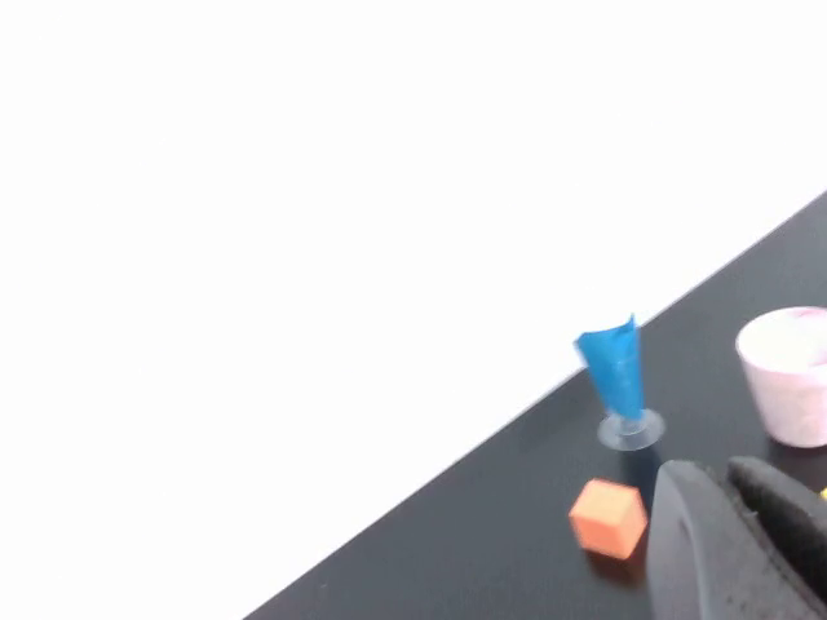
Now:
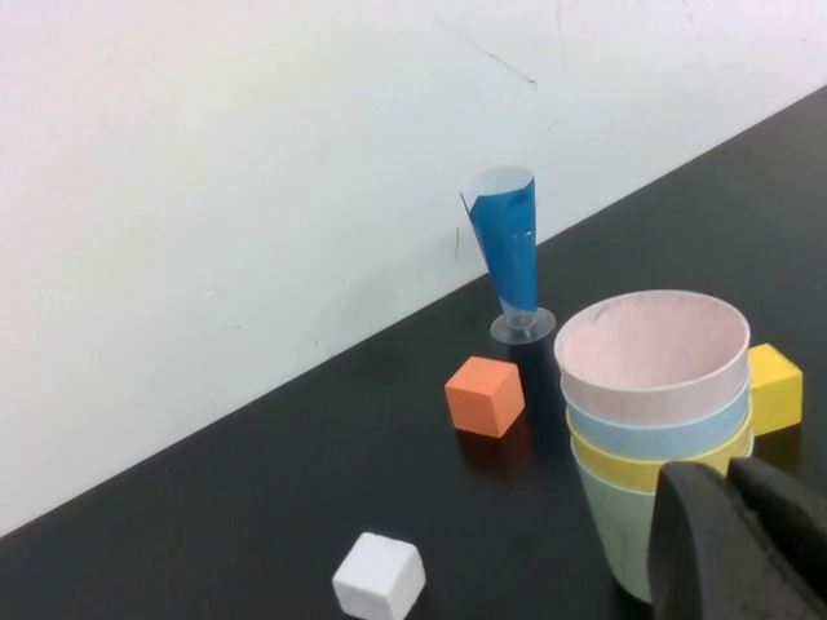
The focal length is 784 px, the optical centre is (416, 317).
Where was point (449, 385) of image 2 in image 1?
[572, 514]
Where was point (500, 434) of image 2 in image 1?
[626, 556]
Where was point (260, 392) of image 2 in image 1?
[391, 502]
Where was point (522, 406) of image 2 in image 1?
[644, 525]
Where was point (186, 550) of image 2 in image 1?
out of view
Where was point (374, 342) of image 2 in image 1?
[488, 443]
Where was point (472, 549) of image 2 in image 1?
out of view
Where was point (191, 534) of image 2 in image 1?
out of view
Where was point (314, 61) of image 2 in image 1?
[422, 215]
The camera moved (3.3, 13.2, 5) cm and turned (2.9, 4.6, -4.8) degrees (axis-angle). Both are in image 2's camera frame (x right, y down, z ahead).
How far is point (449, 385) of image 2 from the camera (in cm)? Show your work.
Same point in image 1: (572, 514)
Lens distortion: small
With the camera's turn undone = (572, 514) rotated by (-2.9, -4.6, 4.8) degrees = (491, 564)
Disparity in y = 564 - 385 = 179 px
Pixels from centre = 564 - 317 = 247 px
Depth = (focal length * move down - pixels from centre * move ahead) / disparity = (784 * 13.2 - 247 * 5) / 179 = (10348.8 - 1235) / 179 = 9113.8 / 179 = 50.9 cm
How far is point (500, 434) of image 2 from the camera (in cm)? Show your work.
Same point in image 1: (626, 556)
Lens distortion: small
With the camera's turn undone = (626, 556) rotated by (-2.9, -4.6, 4.8) degrees = (541, 610)
Disparity in y = 610 - 434 = 176 px
Pixels from centre = 610 - 317 = 293 px
Depth = (focal length * move down - pixels from centre * move ahead) / disparity = (784 * 13.2 - 293 * 5) / 176 = (10348.8 - 1465) / 176 = 8883.8 / 176 = 50.5 cm
